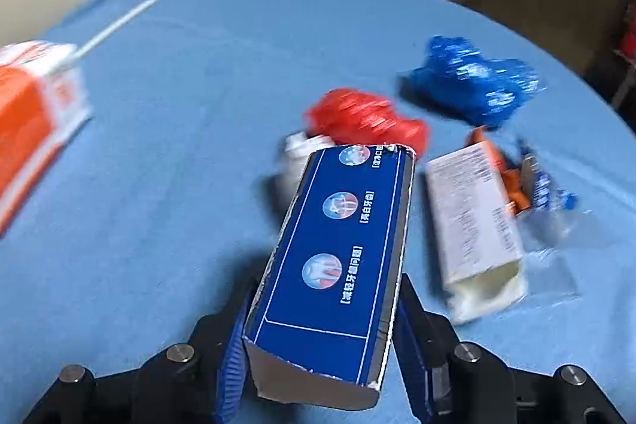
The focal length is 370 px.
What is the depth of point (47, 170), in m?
0.219
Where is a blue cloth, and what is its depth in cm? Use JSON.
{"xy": [128, 242], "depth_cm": 19.5}
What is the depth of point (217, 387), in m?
0.069
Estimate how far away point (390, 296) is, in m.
0.095
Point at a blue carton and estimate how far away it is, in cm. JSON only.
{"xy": [318, 331], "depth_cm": 9.1}
